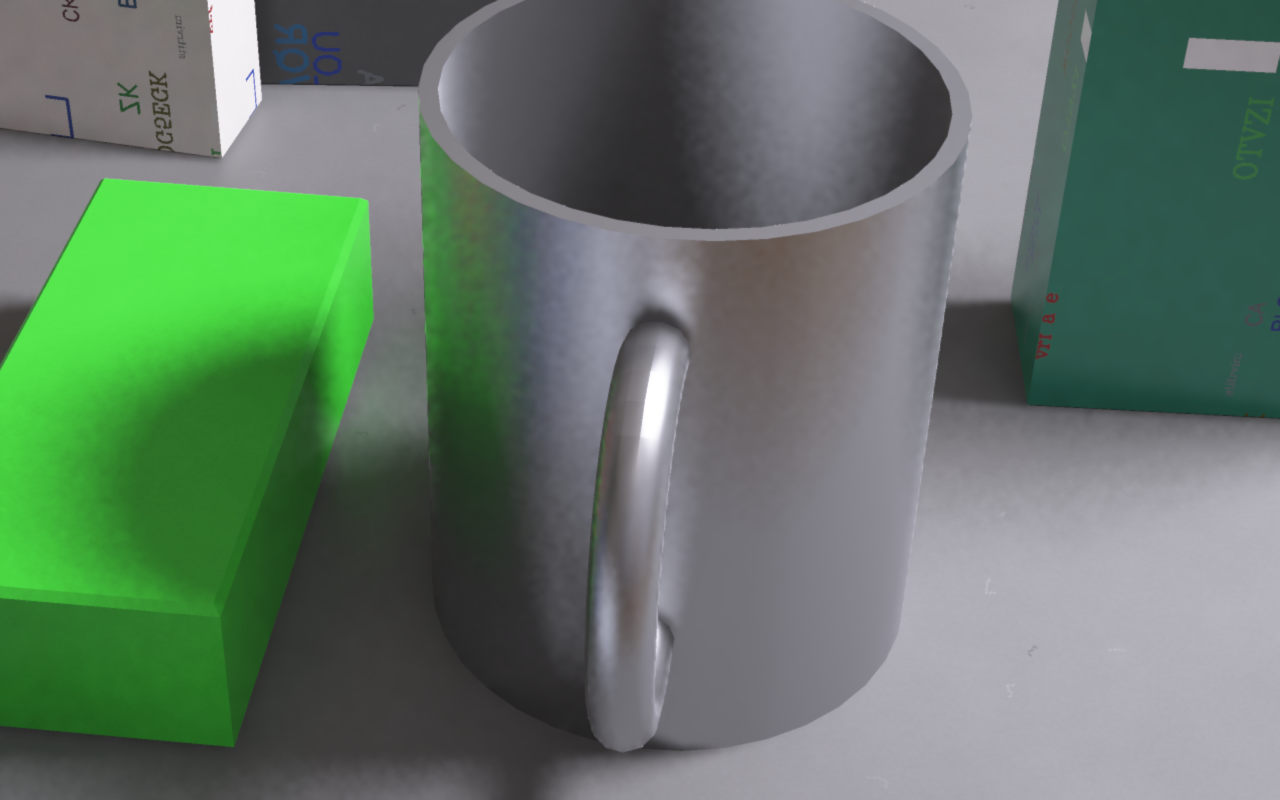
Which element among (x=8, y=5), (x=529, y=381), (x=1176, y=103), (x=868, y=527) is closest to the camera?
(x=529, y=381)

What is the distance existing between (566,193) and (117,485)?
92 mm

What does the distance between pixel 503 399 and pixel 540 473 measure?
13mm

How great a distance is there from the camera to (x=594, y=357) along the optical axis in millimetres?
323

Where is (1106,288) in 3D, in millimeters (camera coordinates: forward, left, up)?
(429, -89, 21)

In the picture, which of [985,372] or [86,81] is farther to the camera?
[86,81]

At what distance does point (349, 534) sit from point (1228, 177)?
174mm

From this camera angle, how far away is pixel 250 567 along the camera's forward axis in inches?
14.37

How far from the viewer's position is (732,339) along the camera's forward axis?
0.32 metres

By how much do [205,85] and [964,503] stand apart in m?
0.20

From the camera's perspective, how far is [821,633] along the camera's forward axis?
36.2cm

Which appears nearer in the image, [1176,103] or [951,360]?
[1176,103]

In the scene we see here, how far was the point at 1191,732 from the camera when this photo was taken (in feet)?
1.23

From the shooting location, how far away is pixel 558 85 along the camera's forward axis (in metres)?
0.38

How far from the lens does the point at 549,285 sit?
0.32 m

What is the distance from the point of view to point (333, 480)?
0.42m

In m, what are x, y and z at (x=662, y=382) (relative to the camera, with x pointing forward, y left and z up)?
(0.304, -0.003, 0.002)
